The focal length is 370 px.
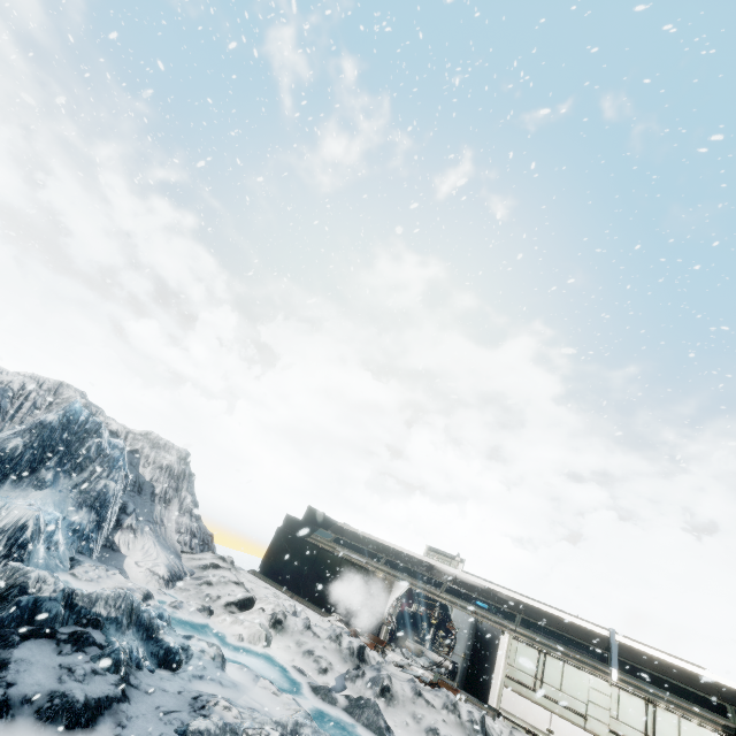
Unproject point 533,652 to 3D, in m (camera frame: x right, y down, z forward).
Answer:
(6.92, 11.93, 15.43)

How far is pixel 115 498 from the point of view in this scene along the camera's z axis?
17.2 metres

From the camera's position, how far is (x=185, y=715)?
7348mm

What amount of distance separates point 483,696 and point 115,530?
687 inches

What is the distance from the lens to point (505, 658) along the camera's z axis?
15.8 m

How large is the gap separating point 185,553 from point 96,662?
13855 millimetres

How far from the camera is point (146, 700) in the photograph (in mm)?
7410

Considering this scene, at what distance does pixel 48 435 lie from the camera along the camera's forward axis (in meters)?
16.4

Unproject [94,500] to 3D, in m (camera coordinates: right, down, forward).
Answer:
(-11.87, 5.77, 15.99)

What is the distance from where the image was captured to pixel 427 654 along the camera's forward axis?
22.0 metres

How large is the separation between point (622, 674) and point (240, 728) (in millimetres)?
15183

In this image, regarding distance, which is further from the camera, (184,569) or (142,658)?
(184,569)

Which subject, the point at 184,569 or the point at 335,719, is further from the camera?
the point at 184,569

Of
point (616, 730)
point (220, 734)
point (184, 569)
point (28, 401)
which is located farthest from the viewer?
point (28, 401)

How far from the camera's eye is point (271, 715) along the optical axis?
9.19 m

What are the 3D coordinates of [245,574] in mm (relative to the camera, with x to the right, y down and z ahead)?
(-6968, 11745, 20938)

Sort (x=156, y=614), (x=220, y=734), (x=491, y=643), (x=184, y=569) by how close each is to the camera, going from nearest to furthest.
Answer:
1. (x=220, y=734)
2. (x=156, y=614)
3. (x=491, y=643)
4. (x=184, y=569)

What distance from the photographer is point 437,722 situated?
12195 mm

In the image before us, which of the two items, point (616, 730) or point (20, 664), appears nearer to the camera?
point (20, 664)

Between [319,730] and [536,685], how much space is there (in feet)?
36.3

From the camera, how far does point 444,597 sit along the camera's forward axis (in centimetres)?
1825

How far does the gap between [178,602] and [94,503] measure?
5.88 meters

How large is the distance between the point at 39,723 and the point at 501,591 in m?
19.6
